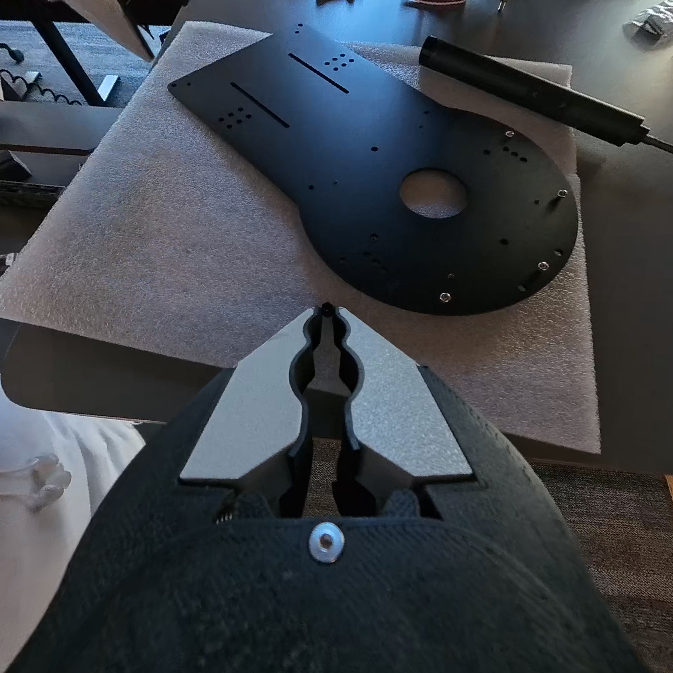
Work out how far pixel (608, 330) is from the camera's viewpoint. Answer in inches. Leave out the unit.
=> 6.2
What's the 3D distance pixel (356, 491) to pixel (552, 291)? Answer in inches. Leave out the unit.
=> 5.8
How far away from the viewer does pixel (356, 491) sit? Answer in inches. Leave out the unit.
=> 5.3
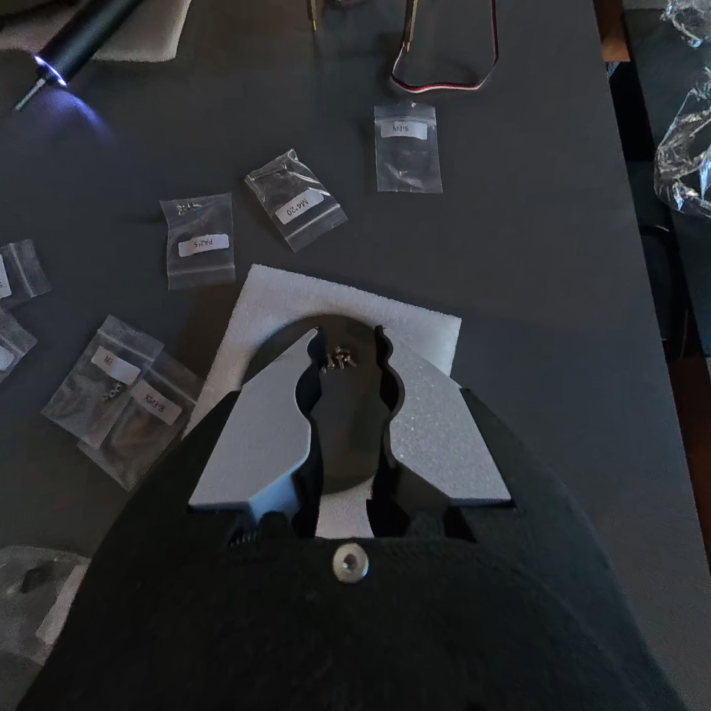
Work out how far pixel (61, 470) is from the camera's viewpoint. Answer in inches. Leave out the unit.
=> 6.0
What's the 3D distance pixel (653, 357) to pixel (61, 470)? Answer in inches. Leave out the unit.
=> 12.5
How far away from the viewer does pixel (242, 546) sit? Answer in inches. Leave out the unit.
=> 2.1
